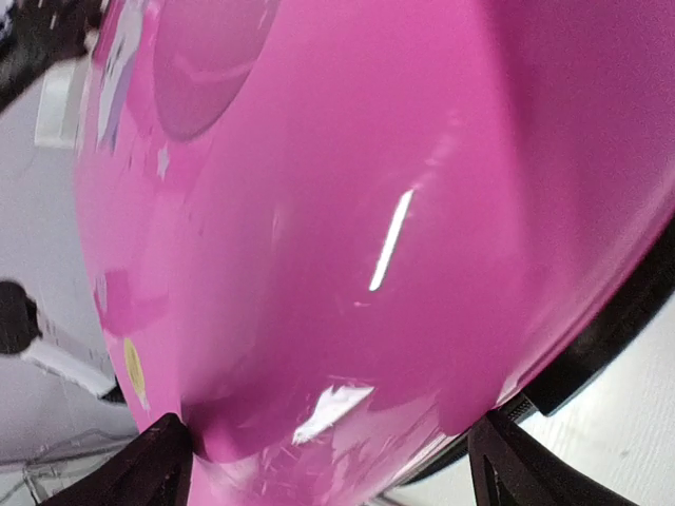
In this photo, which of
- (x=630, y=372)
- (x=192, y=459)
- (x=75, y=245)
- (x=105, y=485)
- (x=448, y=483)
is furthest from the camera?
(x=75, y=245)

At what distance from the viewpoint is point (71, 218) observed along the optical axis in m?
0.636

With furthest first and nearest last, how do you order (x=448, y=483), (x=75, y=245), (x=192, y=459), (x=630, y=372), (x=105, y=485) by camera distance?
(x=75, y=245) > (x=448, y=483) > (x=630, y=372) > (x=192, y=459) > (x=105, y=485)

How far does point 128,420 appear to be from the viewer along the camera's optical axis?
1002 millimetres

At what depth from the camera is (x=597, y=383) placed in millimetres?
192

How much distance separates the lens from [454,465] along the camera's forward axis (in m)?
0.266

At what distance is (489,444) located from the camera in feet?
0.274

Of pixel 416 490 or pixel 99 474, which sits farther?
pixel 416 490

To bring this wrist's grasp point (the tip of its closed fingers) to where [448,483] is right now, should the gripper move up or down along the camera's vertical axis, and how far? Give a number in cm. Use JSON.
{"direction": "down", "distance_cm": 15.5}

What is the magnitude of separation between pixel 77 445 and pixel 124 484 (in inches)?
49.22

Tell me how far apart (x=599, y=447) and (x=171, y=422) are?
0.902 ft

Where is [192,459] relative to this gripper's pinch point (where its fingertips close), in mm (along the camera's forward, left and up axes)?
(2, 44, -13)

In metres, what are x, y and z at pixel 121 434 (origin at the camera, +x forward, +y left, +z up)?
(1.000, 0.718, -0.622)

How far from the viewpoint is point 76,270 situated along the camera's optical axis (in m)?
0.658

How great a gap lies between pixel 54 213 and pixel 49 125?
0.754 feet

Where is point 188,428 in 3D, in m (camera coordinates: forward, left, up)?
(0.098, 0.044, -0.054)

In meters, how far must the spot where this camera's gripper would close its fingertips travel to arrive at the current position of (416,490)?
0.278

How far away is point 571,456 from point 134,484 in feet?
0.923

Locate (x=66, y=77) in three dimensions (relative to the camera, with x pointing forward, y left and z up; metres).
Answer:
(0.397, 0.393, 0.264)

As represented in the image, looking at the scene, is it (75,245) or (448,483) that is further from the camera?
(75,245)

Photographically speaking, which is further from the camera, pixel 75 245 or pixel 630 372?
pixel 75 245

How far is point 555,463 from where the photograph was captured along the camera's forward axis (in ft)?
0.198

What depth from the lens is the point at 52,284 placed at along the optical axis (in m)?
0.617

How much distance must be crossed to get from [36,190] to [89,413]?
733 mm

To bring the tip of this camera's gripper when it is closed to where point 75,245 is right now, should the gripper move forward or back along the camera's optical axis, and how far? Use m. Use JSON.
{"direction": "forward", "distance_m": 0.557}

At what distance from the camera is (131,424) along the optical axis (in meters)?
1.017
